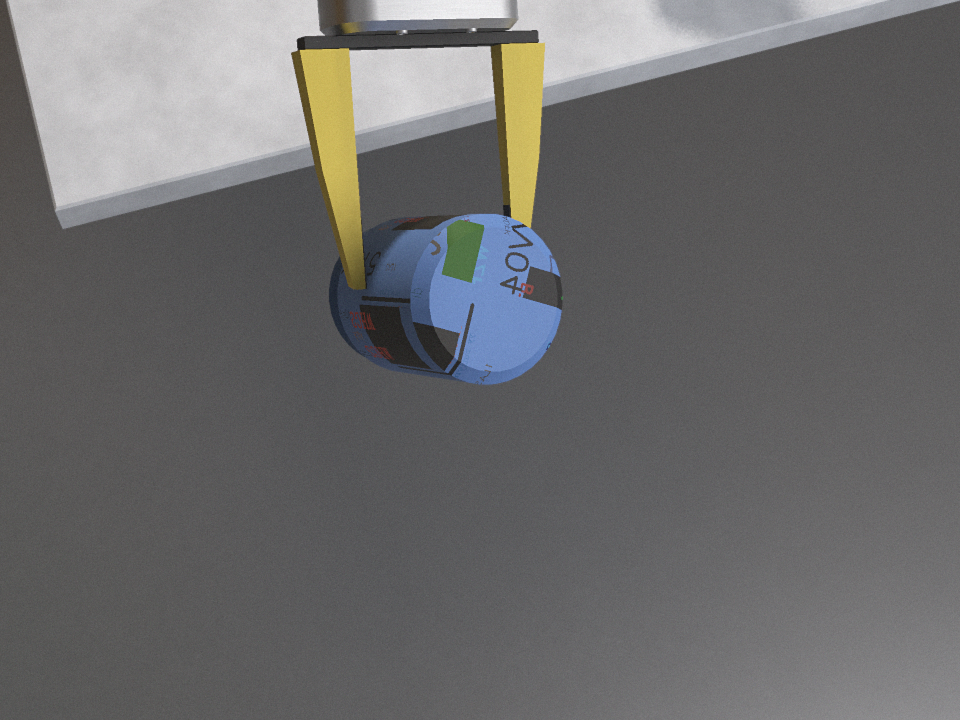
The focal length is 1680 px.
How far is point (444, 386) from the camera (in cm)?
210.3
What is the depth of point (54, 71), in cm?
122.6
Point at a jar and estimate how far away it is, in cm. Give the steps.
Location: (451, 298)
Edges: (445, 215), (445, 378)
Size in pixels = 378 - 215 = 163 px
Real size ≈ 7.1 cm
Distance = focal length * real size / size in pixels = 1680 * 7.1 / 163 = 73.2 cm
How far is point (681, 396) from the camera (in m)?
2.102
